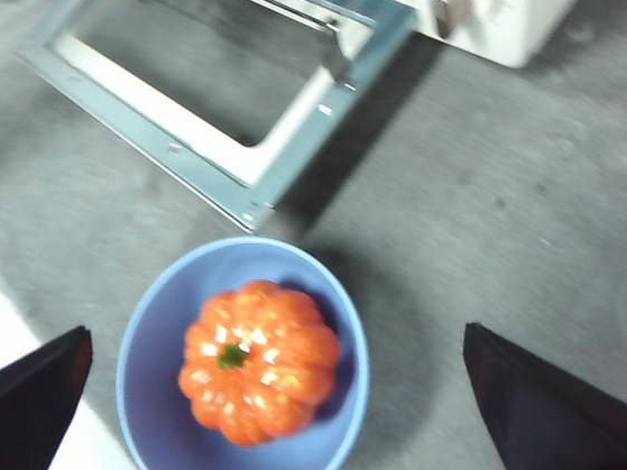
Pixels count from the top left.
Using the camera on the wrist, should the hand be nudged up or down to point right at the bowl @ (150, 399)? -> down
Compute the x-y correction (tool frame, no approach) needed to point the gripper at the pumpkin @ (258, 362). -> 1.0 cm to the left, then 7.9 cm down
In gripper-forward terms, how far away is the bowl @ (150, 399) from the tips? -> approximately 12.0 cm
If the gripper were to line up with the bowl @ (150, 399), would it shift left or right? -> left
What is the remaining forward travel for the fingers to reach the pumpkin @ (258, 362)? -> approximately 9.7 cm
